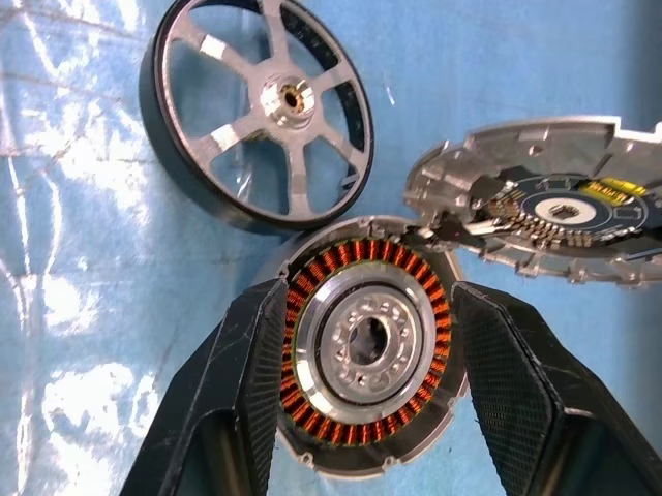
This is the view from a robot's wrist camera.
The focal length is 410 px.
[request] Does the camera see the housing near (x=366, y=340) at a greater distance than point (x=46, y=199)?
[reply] yep
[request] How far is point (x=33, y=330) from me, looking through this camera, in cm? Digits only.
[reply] 12.6
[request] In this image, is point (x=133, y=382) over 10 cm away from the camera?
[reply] yep
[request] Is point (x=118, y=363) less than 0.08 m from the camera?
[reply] nope
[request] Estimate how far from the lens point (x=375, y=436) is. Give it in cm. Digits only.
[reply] 15.3
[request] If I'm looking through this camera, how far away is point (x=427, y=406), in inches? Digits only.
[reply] 6.4
